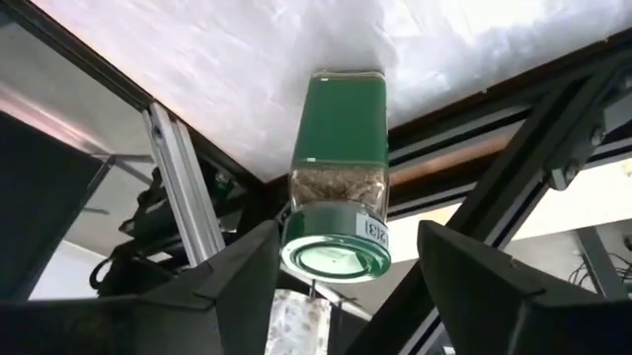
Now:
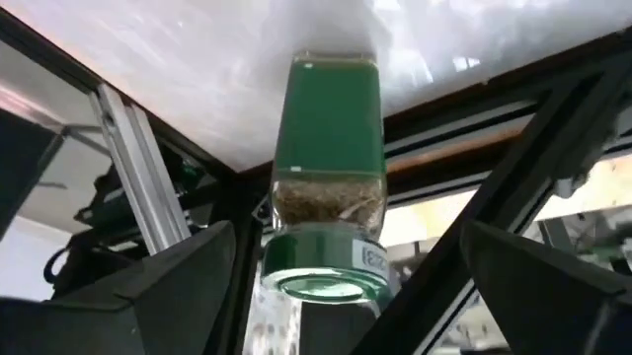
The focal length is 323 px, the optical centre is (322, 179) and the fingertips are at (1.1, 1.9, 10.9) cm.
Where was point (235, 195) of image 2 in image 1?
[261, 203]
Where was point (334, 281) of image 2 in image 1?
[342, 252]
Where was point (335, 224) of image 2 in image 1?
[342, 202]
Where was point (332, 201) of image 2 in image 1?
[341, 186]
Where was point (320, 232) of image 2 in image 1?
[329, 207]
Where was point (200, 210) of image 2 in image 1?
[230, 218]
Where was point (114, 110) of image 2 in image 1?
[162, 125]
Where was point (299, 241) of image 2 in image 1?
[311, 214]
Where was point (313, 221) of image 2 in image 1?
[324, 201]
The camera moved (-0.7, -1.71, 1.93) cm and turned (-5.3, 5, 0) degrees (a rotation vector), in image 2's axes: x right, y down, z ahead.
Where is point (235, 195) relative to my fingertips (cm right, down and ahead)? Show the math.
Same point in image 1: (261, 203)
Lens distortion: small
With the camera's turn undone = (261, 203) rotated by (5.3, -5, 0) degrees = (231, 173)
Disparity in y = 173 - 195 = -22 px
Pixels from centre = 173 - 179 = -6 px
Depth = (focal length × move down - pixels from centre × move ahead) / disparity = (323 × (-1.71) - (-6) × 1.93) / (-22) = (-552.33 - (-11.58)) / (-22) = -540.75 / (-22) = 24.6 cm
Right of the camera = (x - centre x) × depth / focal length = (235 - 322) × 24.6 / 323 = -6.6 cm
Down from the camera = (y - centre y) × depth / focal length = (195 - 179) × 24.6 / 323 = 1.2 cm
From the fingertips = (right, down, depth) - fingertips = (-6.6, 1.2, 24.6) - (1.1, 1.9, 10.9) = (-7.7, -0.7, 13.7) cm
Between the fingers? no
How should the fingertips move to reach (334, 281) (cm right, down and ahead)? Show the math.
Same point in image 1: (342, 252)
Lens distortion: small
With the camera's turn undone = (342, 252) rotated by (5.3, -5, 0) degrees = (314, 221)
Disparity in y = 221 - 281 = -60 px
Pixels from centre = 221 - 179 = 42 px
Depth = (focal length × move down - pixels from centre × move ahead) / disparity = (323 × (-1.71) - 42 × 1.93) / (-60) = (-552.33 - 81.06) / (-60) = -633.39 / (-60) = 10.6 cm
Right of the camera = (x - centre x) × depth / focal length = (334 - 322) × 10.6 / 323 = 0.4 cm
Down from the camera = (y - centre y) × depth / focal length = (281 - 179) × 10.6 / 323 = 3.3 cm
From the fingertips = (right, down, depth) - fingertips = (0.4, 3.3, 10.6) - (1.1, 1.9, 10.9) = (-0.7, 1.4, -0.3) cm
Between the fingers? maybe
